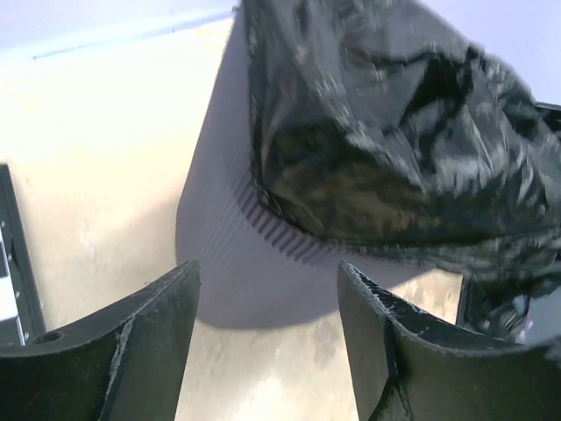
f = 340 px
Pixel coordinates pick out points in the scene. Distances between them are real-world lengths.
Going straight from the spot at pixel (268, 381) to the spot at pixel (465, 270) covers 9.9 inches.
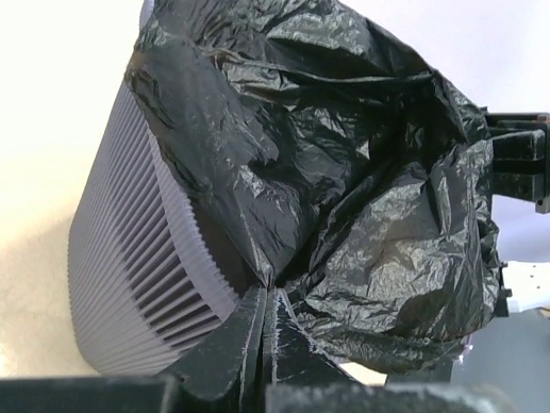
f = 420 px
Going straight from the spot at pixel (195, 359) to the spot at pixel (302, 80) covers 7.9 inches.
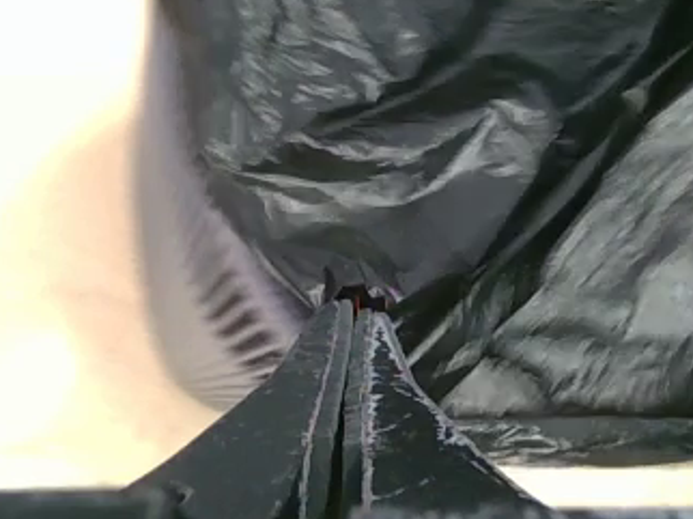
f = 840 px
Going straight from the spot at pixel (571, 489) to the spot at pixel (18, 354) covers 12.8 inches.
